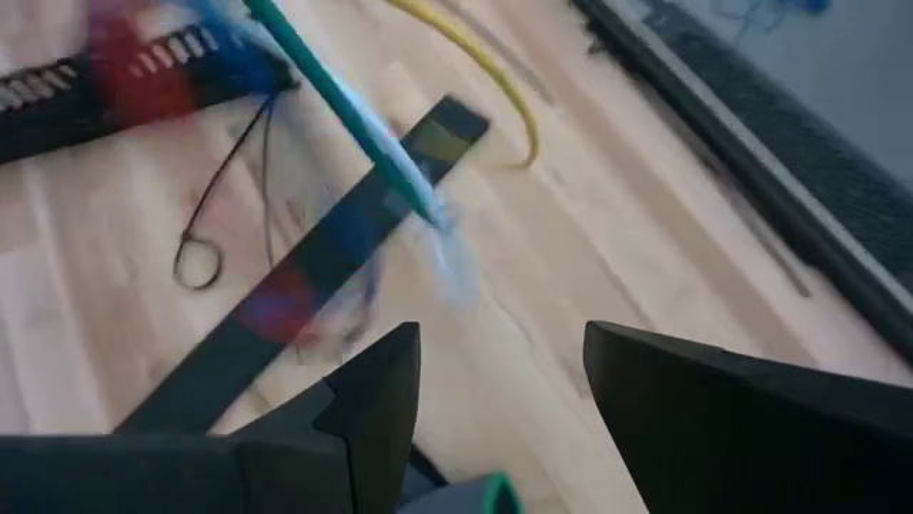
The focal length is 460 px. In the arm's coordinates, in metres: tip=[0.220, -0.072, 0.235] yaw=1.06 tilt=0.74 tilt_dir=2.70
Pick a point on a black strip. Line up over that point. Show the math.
Black strip: pixel (181, 409)
Where the gripper would land: (491, 411)
Error right in the picture ~ -0.230 m
Error up in the picture ~ -0.001 m
Picture right, in the arm's axes = (cos(yaw), sin(yaw)) = (cos(1.06), sin(1.06)) = (0.489, 0.872)
Picture up, in the arm's axes = (-sin(yaw), cos(yaw)) = (-0.872, 0.489)
Move = error right * picture right + error up * picture up = -0.230 * (0.489, 0.872) + (-0.001) * (-0.872, 0.489) = (-0.112, -0.201) m
Target = tip + move = (0.220, -0.072) + (-0.112, -0.201) = (0.108, -0.273) m
Distance to move = sqrt((-0.112)**2 + (-0.201)**2) = 0.230 m
Already lined up (within 0.02 m)? 0.230 >= 0.02, so no
